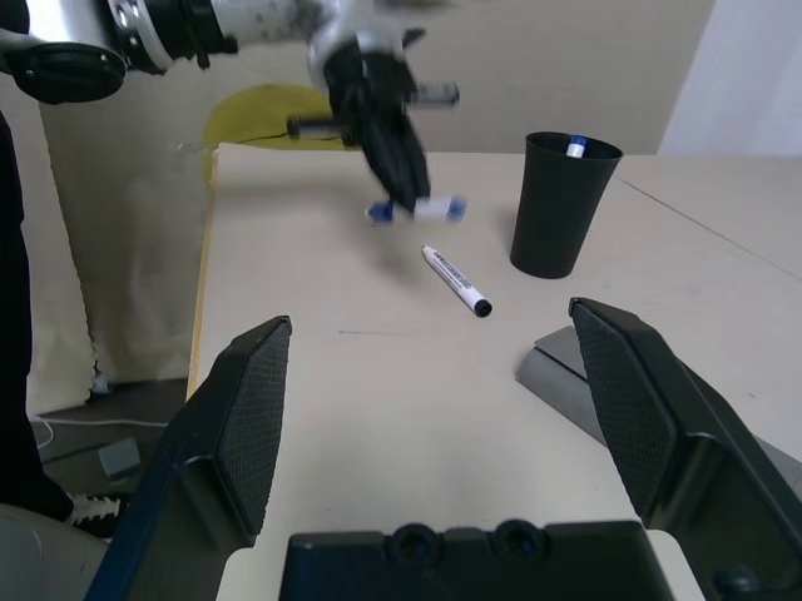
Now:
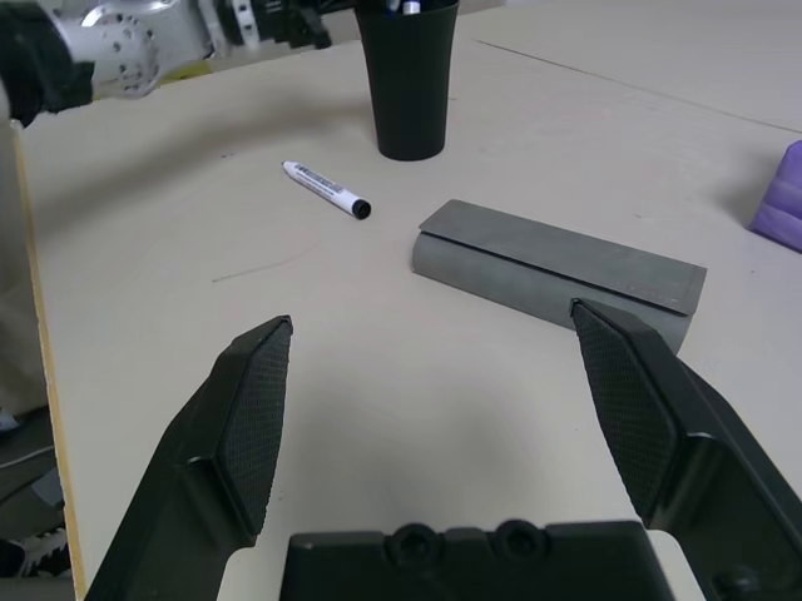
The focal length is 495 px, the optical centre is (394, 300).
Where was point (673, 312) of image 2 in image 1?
hidden
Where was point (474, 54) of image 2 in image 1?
[620, 195]
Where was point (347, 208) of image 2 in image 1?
[471, 304]
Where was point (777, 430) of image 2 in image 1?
out of view
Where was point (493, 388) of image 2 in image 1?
[566, 514]
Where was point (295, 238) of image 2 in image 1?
[418, 316]
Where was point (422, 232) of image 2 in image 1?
[536, 348]
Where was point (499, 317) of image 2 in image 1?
[587, 449]
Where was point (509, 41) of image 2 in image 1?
[657, 191]
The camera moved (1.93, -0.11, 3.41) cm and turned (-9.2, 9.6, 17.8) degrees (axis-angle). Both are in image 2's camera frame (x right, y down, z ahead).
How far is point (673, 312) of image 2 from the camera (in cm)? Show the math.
In image 1: hidden, so can't triangulate
Estimated depth ~ 24.5 cm
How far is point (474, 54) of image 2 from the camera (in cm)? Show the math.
In image 1: (620, 195)
Lens distortion: small
Corrected for the turn = (620, 195) rotated by (9.2, -9.6, -17.8) degrees = (483, 65)
Parallax in y = 65 - 54 = 11 px
Pixels from centre = 65 - 300 = -235 px
Depth = (focal length * move down - pixels from centre * move ahead) / parallax = (495 * (-0.11) - (-235) * 3.41) / 11 = (-54.45 - (-801.35)) / 11 = 746.9 / 11 = 67.9 cm
